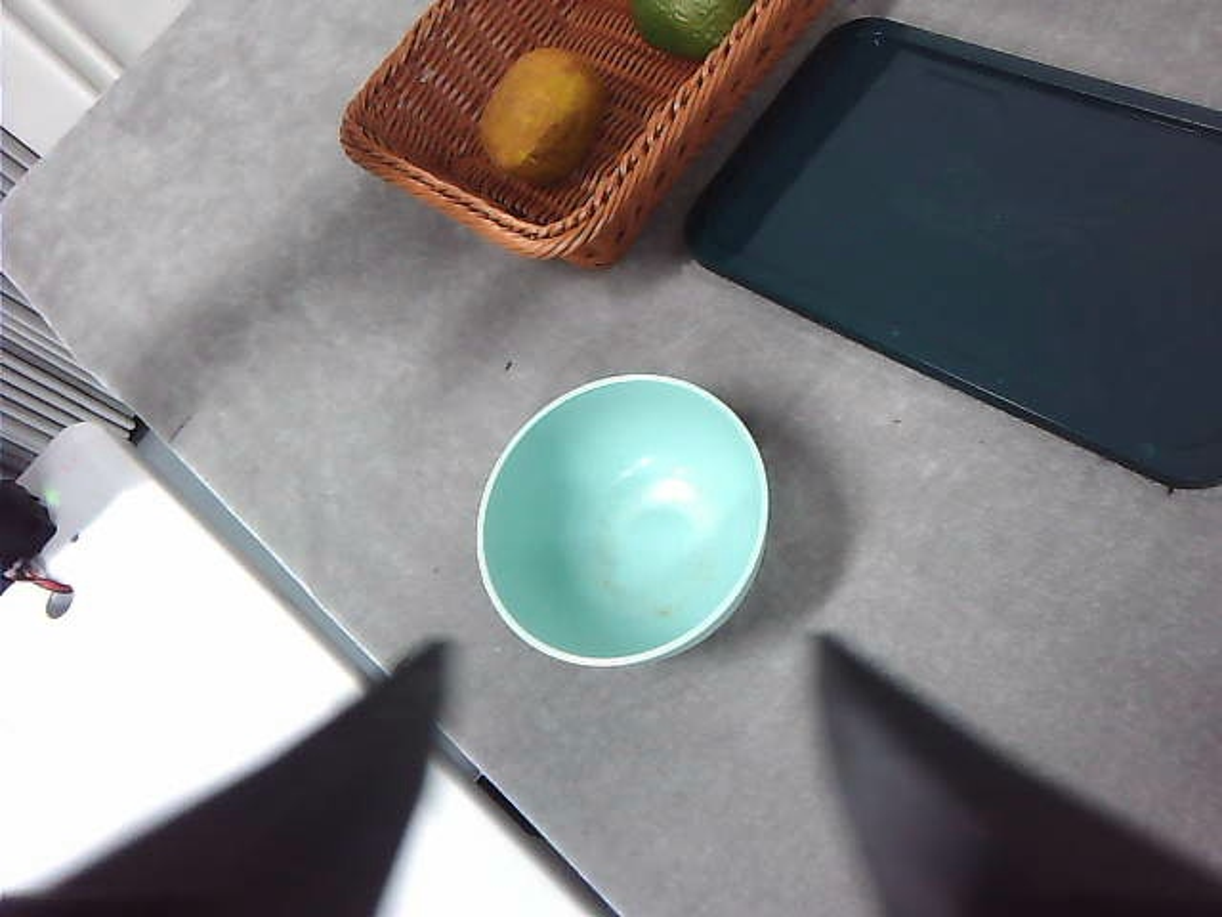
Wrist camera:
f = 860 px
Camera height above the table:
35.2 cm.
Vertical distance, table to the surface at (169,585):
0.0 cm.
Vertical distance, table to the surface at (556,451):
4.0 cm.
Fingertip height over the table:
23.4 cm.
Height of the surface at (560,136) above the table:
3.6 cm.
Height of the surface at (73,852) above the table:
0.0 cm.
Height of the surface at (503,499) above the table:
5.2 cm.
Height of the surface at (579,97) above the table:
4.1 cm.
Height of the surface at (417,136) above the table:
2.8 cm.
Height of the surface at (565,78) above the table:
4.8 cm.
